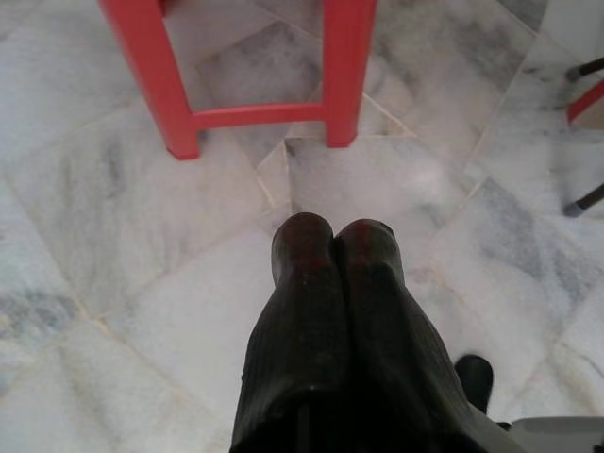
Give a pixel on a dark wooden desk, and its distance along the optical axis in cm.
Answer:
Not visible.
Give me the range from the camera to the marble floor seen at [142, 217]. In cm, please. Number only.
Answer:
67.0
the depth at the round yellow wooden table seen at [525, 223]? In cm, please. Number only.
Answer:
Not in this picture.
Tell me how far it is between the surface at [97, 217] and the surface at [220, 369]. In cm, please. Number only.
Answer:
33.9
